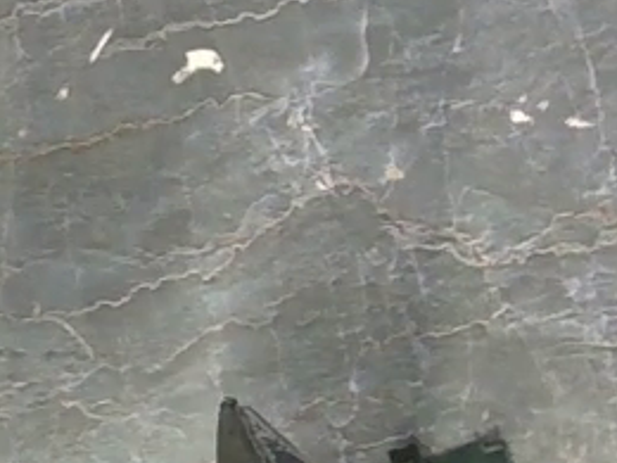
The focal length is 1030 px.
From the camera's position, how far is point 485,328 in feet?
0.70

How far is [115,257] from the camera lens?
222 mm

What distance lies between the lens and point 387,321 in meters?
0.21

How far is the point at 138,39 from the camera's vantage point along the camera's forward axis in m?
0.22

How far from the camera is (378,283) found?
21.5cm

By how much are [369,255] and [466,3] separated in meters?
0.05

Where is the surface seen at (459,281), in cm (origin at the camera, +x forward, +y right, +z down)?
(21.4, 2.9, 1.0)

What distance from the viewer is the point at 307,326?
216 millimetres

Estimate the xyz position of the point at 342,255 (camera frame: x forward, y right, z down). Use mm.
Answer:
(216, 6, 5)

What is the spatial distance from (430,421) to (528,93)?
0.220 ft

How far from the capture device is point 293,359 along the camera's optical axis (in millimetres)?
216

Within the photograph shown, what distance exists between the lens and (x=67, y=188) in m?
0.22

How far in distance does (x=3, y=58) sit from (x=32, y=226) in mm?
39

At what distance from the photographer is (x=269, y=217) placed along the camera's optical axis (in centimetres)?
21.8

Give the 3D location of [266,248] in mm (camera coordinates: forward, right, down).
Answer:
(218, -10, 4)
